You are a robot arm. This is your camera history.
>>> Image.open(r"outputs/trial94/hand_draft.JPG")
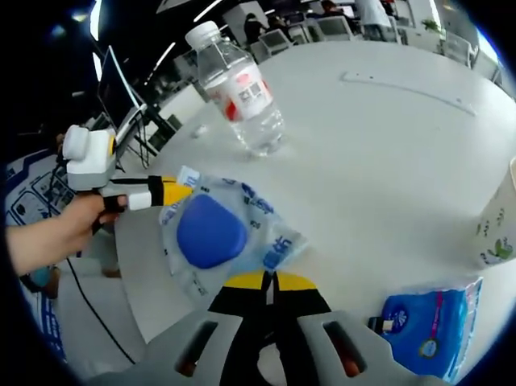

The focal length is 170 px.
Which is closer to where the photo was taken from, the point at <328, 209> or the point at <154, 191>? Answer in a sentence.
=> Between the point at <154, 191> and the point at <328, 209>, the nearer to the camera turns out to be the point at <328, 209>.
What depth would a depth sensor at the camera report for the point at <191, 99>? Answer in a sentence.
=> The estimated depth of the point at <191, 99> from the camera is 153.5 cm.
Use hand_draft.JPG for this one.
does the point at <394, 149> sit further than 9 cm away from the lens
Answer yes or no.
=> yes
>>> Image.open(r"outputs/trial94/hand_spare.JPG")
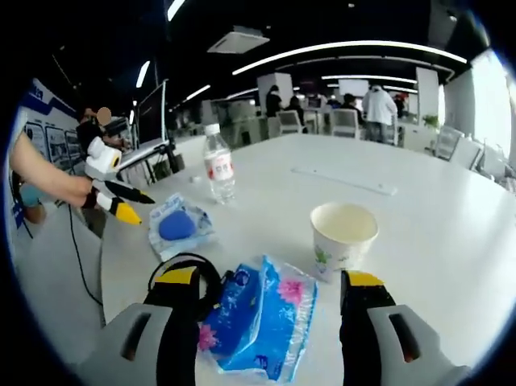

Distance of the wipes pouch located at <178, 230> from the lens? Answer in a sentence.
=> The wipes pouch located at <178, 230> lies at roughly 28.5 cm from the camera.
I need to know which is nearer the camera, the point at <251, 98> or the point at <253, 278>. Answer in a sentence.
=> In the comparison between the point at <251, 98> and the point at <253, 278>, the closer to the camera is the point at <253, 278>.
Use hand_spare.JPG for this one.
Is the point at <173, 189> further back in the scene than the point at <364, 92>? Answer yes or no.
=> no
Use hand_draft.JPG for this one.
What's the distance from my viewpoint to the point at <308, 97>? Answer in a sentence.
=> Seen from the camera, the point at <308, 97> lies at a depth of 25.8 cm.
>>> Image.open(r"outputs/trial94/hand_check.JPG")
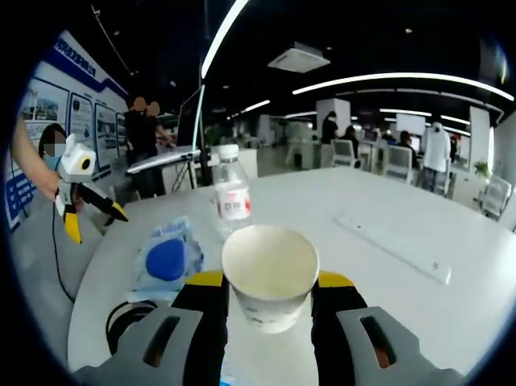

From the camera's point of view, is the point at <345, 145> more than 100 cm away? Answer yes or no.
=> yes
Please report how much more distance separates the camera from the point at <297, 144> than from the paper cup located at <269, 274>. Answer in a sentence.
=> From the camera, the point at <297, 144> is more distant than the paper cup located at <269, 274> by 451.7 cm.
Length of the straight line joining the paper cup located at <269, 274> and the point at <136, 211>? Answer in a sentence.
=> Measured in 3D, the distance from the paper cup located at <269, 274> to the point at <136, 211> is 54.8 cm.
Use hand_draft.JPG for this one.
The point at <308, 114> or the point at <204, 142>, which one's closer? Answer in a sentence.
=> Of the point at <308, 114> and the point at <204, 142>, the one nearer the lens is the point at <308, 114>.
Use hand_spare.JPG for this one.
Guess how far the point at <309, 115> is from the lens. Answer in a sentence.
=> Along the camera's viewing axis, the point at <309, 115> is 332.7 cm out.
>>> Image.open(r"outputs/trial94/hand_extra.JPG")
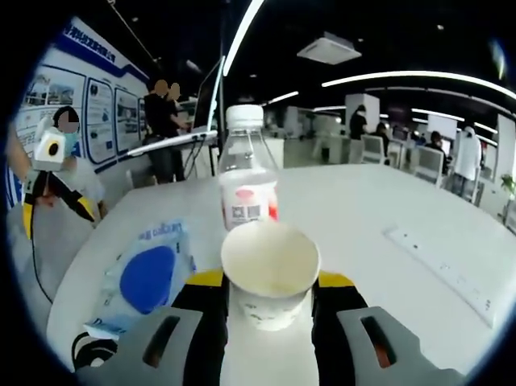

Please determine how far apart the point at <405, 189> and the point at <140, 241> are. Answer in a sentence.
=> The direct distance between the point at <405, 189> and the point at <140, 241> works out to 70.3 cm.
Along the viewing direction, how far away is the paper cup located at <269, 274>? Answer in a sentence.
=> The estimated depth of the paper cup located at <269, 274> from the camera is 9.1 cm.
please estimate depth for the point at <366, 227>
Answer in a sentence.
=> By my estimate, the point at <366, 227> is 26.3 cm from the camera.
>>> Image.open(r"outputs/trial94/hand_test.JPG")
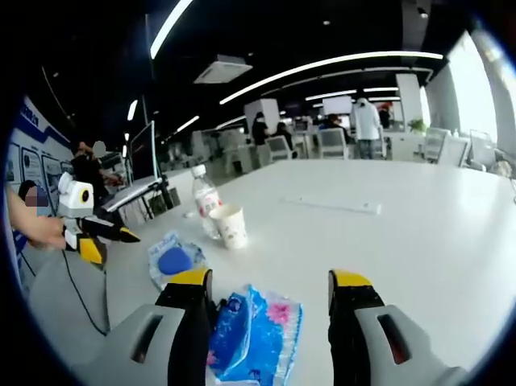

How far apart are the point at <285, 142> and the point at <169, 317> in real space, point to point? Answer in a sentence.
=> As the crow flies, the point at <285, 142> to the point at <169, 317> is 313.1 cm.
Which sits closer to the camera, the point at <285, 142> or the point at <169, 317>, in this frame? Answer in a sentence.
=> Checking the point at <285, 142> against the point at <169, 317>, the one with less depth is the point at <169, 317>.
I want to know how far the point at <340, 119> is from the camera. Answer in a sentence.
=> The point at <340, 119> lies at roughly 285.5 cm from the camera.
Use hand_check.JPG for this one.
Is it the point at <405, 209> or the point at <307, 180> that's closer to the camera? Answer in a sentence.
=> Looking at the point at <405, 209> and the point at <307, 180>, what sits nearer the lens is the point at <405, 209>.
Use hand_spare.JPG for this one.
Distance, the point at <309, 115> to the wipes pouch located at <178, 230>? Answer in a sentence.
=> The real-world distance between the point at <309, 115> and the wipes pouch located at <178, 230> is approximately 371.0 cm.
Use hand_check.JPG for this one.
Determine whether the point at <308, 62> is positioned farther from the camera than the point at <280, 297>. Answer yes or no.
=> yes
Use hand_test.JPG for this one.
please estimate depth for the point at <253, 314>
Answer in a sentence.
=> By my estimate, the point at <253, 314> is 16.3 cm from the camera.
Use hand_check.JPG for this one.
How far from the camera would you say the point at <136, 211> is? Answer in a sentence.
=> The depth of the point at <136, 211> is 43.4 cm.
